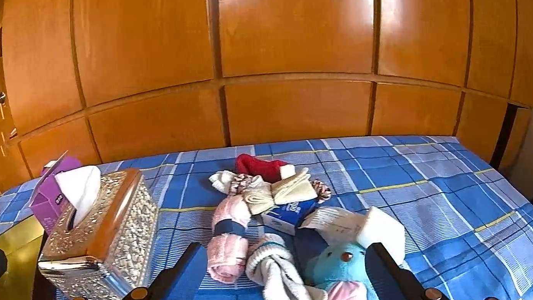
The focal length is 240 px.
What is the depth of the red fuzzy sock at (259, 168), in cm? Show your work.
Actual span ≈ 8.4 cm
Edges: (235, 164), (279, 172)
Span in pixels = √((279 - 235)² + (172 - 164)²) = 45 px
Distance = focal length × actual span / span in pixels = 240 × 8.4 / 45 = 44.8 cm
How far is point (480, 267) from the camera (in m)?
0.24
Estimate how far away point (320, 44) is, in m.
0.48
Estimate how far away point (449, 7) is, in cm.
43.4
